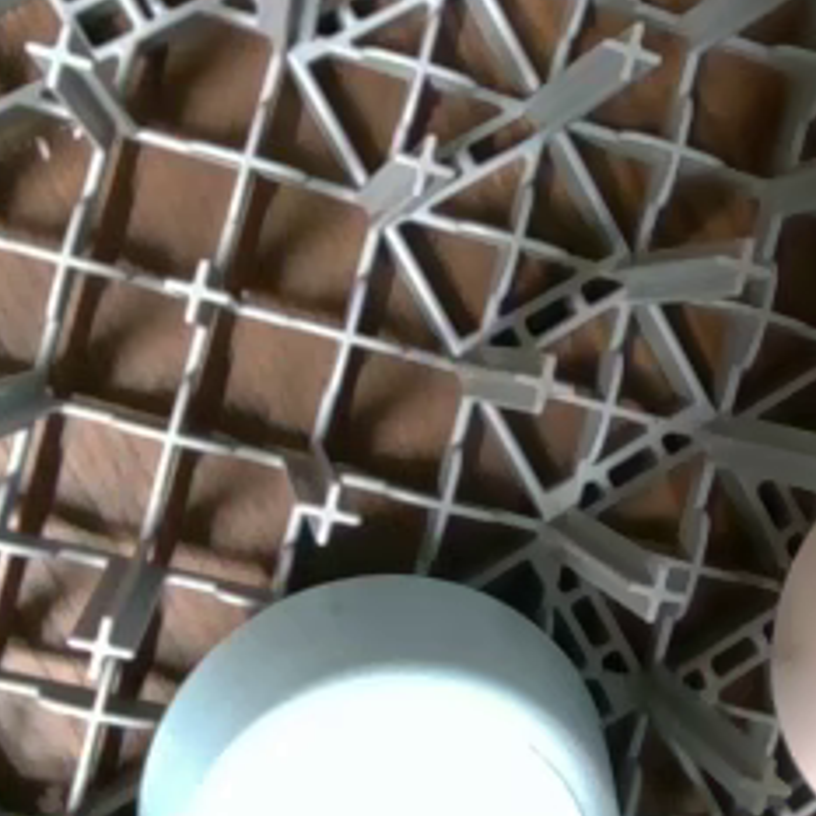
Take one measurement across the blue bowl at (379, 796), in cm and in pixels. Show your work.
Physical span ≈ 11.1 cm
Opposite edges: (141, 791), (614, 791)
Apparent span = 614 - 141 = 473 px
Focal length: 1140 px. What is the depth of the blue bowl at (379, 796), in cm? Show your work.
Distance from the camera = focal length × physical span / apparent span = 1140 × 11.1 / 473 = 26.8 cm
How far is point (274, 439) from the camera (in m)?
0.33
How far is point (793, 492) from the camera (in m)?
0.35
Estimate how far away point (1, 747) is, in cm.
31.8
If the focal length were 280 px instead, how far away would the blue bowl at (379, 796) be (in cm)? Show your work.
Distance from the camera = focal length × physical span / apparent span = 280 × 11.1 / 473 = 6.6 cm
